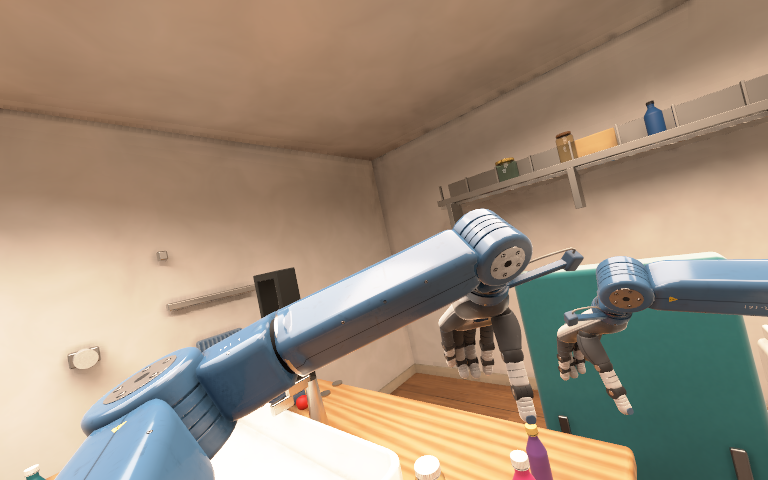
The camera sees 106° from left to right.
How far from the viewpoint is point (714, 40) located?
1806 mm

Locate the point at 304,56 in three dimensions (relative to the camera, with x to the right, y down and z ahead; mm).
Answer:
(-445, -1028, 1635)

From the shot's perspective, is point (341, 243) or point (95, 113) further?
point (341, 243)

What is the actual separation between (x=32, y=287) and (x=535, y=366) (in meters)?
2.422

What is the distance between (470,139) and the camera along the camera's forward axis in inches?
112.70

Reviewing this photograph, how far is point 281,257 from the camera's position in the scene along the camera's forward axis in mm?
2568

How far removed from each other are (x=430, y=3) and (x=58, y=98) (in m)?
2.017

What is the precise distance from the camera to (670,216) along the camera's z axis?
6.615ft

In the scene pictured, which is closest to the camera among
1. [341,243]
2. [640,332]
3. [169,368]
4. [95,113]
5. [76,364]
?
[169,368]

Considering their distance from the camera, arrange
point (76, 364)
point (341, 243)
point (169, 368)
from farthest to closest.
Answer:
point (341, 243)
point (76, 364)
point (169, 368)

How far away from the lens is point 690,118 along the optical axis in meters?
1.785

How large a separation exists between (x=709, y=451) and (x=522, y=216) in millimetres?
2032

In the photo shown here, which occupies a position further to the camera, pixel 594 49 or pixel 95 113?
pixel 594 49

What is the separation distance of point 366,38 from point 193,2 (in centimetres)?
80.5

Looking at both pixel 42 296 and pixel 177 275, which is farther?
pixel 177 275

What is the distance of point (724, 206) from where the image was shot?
185.3 centimetres

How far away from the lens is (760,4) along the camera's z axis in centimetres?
168.2

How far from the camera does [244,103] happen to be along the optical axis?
1951 mm

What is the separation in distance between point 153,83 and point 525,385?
2159 millimetres

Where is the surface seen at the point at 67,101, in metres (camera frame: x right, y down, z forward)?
(-1.728, -0.756, 1.594)

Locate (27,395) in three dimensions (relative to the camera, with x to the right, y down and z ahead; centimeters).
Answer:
(-175.5, 76.6, 143.7)

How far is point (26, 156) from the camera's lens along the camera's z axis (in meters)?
1.577

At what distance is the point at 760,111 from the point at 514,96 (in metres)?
1.471
